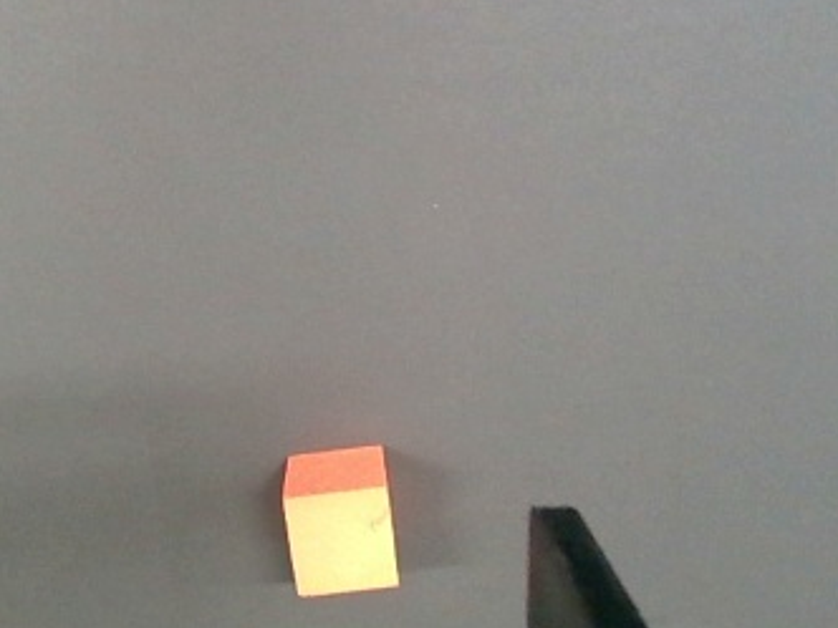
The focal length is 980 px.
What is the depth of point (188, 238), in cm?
60.5
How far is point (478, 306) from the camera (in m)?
0.60
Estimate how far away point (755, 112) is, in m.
0.57
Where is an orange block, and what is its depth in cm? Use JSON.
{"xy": [339, 503], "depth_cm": 56.1}
